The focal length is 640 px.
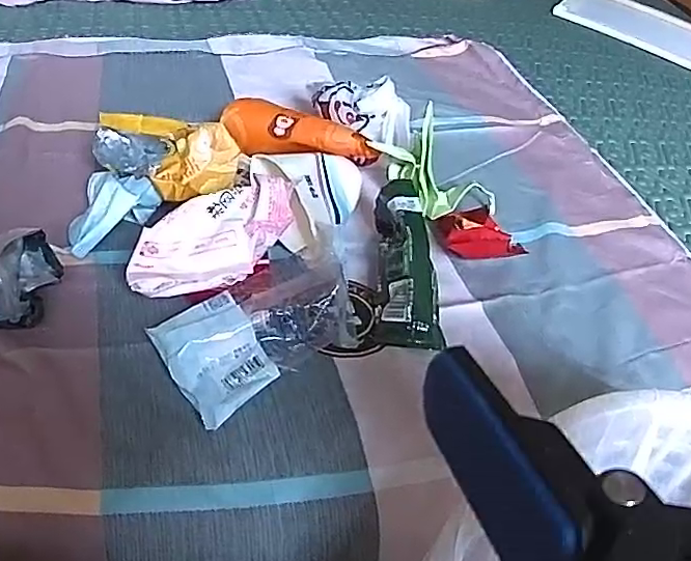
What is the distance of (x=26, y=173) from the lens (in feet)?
1.707

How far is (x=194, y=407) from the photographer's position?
0.376 meters

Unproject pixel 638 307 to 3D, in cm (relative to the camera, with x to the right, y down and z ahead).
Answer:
(26.8, 3.3, 53.3)

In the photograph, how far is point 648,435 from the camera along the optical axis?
34.6cm

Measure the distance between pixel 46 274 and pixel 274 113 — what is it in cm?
26.4

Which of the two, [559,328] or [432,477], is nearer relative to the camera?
[432,477]

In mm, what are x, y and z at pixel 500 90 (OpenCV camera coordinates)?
(218, -242, 818)

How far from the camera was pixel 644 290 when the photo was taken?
55.1 cm

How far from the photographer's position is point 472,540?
27.3 centimetres

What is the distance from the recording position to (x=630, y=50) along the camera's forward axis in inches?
44.88

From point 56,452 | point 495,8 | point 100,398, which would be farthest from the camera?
point 495,8

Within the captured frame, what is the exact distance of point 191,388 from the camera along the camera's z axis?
378mm

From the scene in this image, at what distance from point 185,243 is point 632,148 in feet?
2.071

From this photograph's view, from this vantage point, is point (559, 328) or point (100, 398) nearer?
point (100, 398)

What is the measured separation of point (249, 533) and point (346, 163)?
31.4 cm

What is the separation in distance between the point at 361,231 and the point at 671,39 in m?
1.130

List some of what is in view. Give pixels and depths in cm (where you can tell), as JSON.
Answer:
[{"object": "white tray", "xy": [655, 37], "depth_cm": 123.1}, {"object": "clear bag", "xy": [296, 309]}, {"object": "orange wrapper", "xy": [295, 127], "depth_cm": 54.3}, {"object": "red wrapper", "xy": [482, 232], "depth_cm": 51.9}, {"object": "pink packet", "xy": [197, 247], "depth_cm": 40.9}, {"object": "green bag", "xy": [410, 280], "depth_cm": 45.8}]

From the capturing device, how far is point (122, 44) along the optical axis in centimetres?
76.9
